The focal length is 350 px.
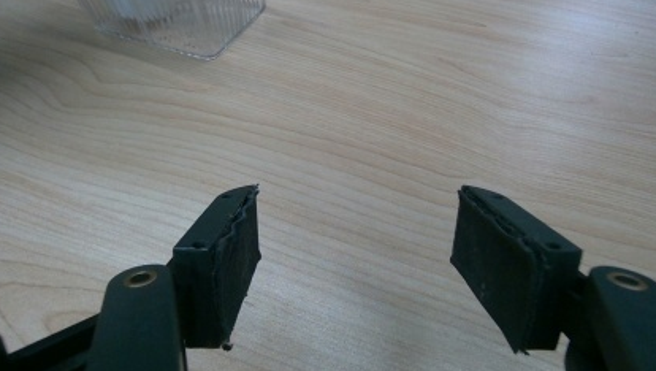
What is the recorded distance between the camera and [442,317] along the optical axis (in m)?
0.13

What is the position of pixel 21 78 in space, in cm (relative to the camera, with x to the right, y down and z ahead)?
(-18.6, -6.5, 20.7)

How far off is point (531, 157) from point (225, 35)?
0.646ft

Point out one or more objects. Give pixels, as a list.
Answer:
- clear box [178, 22]

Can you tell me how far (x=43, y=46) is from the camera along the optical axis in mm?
226

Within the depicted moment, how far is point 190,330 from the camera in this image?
6.9 cm

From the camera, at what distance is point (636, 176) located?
0.17 metres

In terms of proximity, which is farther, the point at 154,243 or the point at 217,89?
the point at 217,89

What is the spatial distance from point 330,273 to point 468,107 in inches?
5.17

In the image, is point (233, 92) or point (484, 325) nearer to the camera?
point (484, 325)

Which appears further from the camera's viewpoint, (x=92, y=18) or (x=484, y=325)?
(x=92, y=18)

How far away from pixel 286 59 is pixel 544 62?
0.17m

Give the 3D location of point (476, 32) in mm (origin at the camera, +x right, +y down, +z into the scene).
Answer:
(108, -112, 250)

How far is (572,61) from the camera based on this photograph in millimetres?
234

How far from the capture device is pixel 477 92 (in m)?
0.21

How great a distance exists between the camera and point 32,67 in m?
0.21

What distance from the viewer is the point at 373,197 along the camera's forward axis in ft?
0.54

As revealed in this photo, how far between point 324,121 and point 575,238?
0.13m
